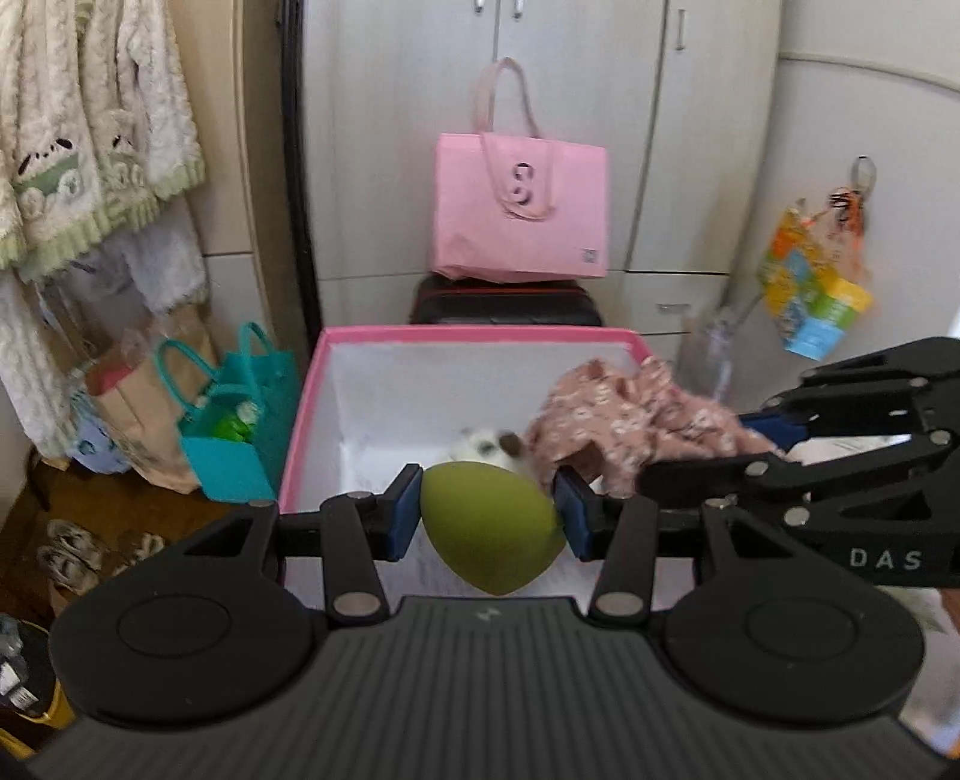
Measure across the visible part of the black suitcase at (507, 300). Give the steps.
Real size: about 33.6 cm
Opposite edges: (415, 299), (592, 301)
Size in the image = sqrt((592 - 415)^2 + (301 - 299)^2) = 177 px
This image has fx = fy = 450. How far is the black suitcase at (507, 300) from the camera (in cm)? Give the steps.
Distance from the camera = focal length * real size / size in the image = 450 * 33.6 / 177 = 85.4 cm
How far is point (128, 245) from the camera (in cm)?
70.3
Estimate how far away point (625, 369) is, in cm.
29.5
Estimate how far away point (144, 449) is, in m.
0.72
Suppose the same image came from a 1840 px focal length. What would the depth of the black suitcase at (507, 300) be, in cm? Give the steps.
Distance from the camera = focal length * real size / size in the image = 1840 * 33.6 / 177 = 349.3 cm
